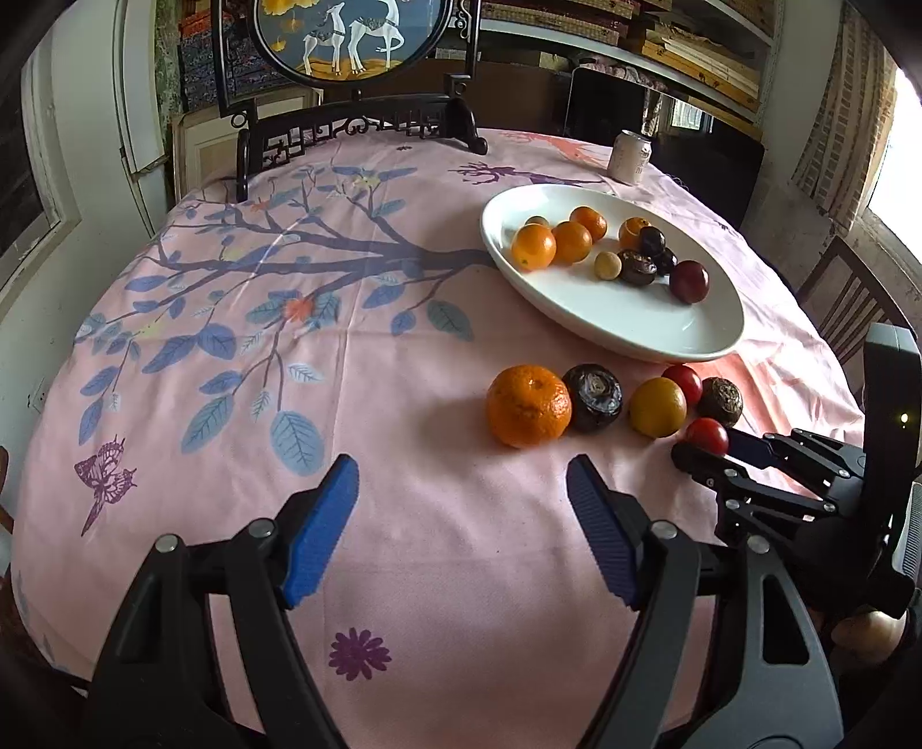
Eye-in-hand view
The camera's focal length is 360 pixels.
**What's the camera depth reading for the pink cloth seen at (328, 316) in millimetres? No need to be exact. Just the number.**
233

**From this photo, how wide is the orange seen at (529, 409) in millimetres? No need to be exact. Just the number.**
42

